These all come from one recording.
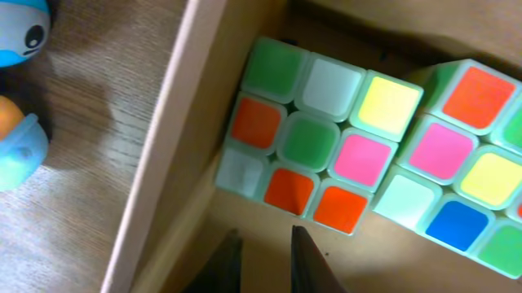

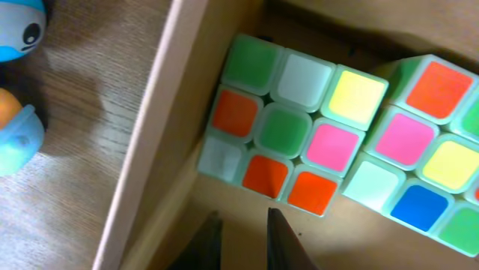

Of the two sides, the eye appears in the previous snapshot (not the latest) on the left.
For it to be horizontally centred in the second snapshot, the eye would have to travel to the right.
